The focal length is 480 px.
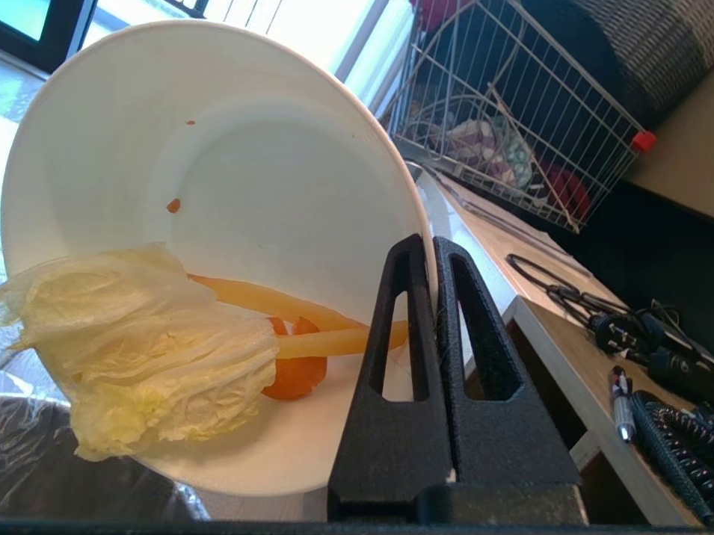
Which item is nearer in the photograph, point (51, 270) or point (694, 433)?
point (51, 270)

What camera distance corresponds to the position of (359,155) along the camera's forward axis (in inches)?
5.78

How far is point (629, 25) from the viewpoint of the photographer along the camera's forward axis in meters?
0.841

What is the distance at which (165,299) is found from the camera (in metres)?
0.156

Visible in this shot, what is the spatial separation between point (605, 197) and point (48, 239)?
41.84 inches

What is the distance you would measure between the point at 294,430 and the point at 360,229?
7.2 centimetres

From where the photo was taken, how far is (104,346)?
0.492ft

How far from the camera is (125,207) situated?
0.159 metres

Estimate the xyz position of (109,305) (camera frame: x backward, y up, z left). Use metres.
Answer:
(-0.150, -0.011, 0.074)

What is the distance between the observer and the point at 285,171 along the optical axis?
0.159 meters

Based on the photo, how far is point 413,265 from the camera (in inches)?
4.72

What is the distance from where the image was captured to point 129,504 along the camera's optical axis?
0.266 meters

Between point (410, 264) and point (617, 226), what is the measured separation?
966 millimetres

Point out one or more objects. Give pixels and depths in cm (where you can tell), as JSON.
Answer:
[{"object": "bin", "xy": [0, 462], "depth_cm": 24.6}, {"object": "scraps", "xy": [149, 349], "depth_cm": 15.4}, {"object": "wire basket", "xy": [508, 110]}]

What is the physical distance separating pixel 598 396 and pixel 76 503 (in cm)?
33.6

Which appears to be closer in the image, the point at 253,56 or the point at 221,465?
the point at 253,56

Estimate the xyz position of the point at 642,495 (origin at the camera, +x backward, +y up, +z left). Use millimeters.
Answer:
(-283, -140, -176)
